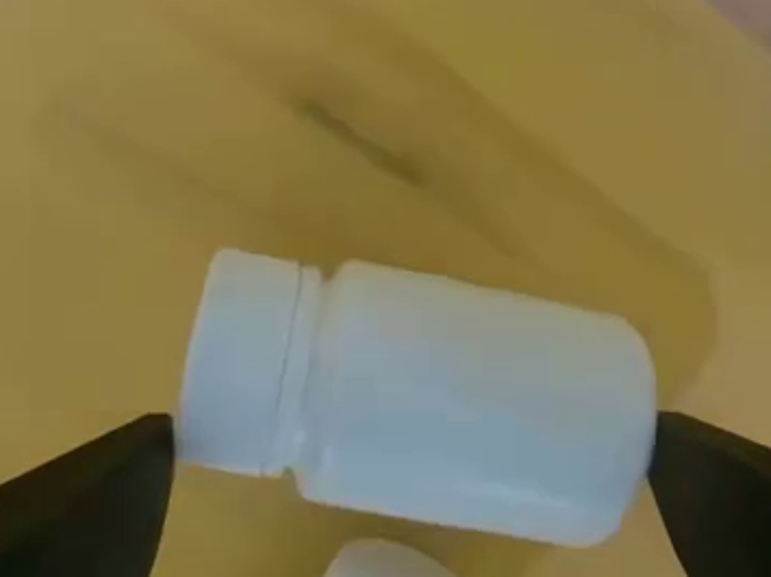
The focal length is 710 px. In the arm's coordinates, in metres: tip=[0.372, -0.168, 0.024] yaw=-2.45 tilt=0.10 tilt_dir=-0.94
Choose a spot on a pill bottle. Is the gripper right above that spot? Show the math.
Pill bottle: at (422, 395)
Going straight down, the gripper lands at: (415, 438)
Offset right in the image ≈ 0.000 m
Offset up in the image ≈ 0.009 m
Image right, in the arm's axes = (cos(yaw), sin(yaw)) = (cos(-2.45), sin(-2.45)) = (-0.770, -0.638)
Image up, in the arm's axes = (-sin(yaw), cos(yaw)) = (0.638, -0.770)
Move = offset right × image right + offset up × image up = 0.000 × (-0.770, -0.638) + 0.009 × (0.638, -0.770) = (0.006, -0.007) m
Target = tip + move = (0.372, -0.168) + (0.006, -0.007) = (0.378, -0.175) m
Length of the move = √(0.006² + (-0.007)²) = 0.009 m
Lined up (within 0.02 m)? 0.009 < 0.02, so yes
